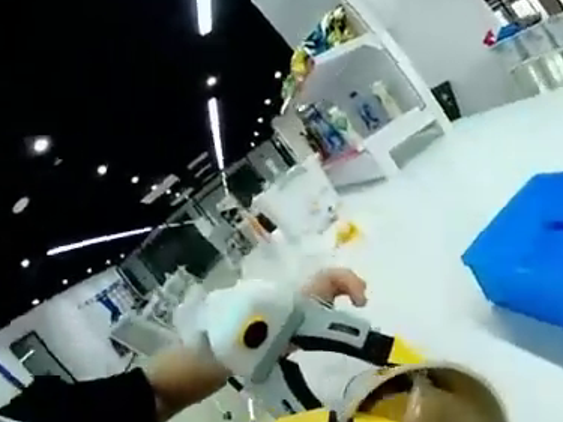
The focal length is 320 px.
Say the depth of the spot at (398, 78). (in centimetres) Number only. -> 116.1
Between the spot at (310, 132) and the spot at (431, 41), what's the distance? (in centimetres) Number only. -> 186.0
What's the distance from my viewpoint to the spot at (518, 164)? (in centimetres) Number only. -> 50.6
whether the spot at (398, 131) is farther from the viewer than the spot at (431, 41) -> No
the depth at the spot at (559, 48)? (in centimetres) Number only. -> 140.5
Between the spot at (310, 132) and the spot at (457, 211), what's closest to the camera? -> spot at (457, 211)
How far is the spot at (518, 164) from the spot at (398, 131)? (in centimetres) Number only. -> 64.2
